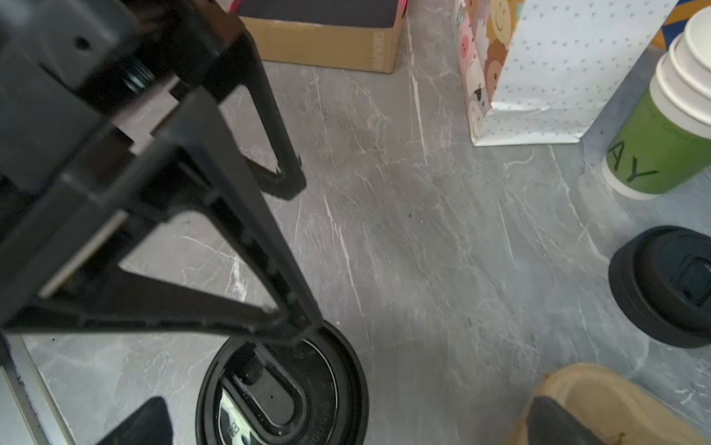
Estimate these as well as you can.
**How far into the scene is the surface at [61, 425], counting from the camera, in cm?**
28.7 cm

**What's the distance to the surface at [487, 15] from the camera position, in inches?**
12.8 in

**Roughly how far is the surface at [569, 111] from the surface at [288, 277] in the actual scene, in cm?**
35.2 cm

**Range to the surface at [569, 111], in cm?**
34.8 cm

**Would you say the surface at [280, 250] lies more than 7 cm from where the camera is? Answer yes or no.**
yes

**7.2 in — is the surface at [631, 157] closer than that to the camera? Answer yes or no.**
no

